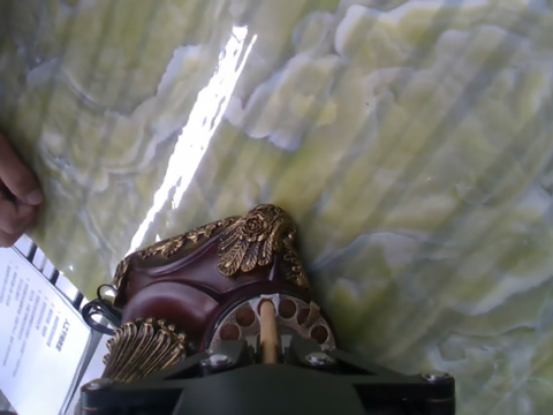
the surface at x=85, y=85 rearward offset from the surface at x=543, y=97:
7 inches
the surface at x=86, y=150 distance from lens:
19 inches
the surface at x=381, y=234 depth estimate:
14 inches
depth to the surface at x=423, y=264:
14 inches
camera range to the surface at x=182, y=291:
15 inches
the surface at x=308, y=120 z distance from camera:
14 inches
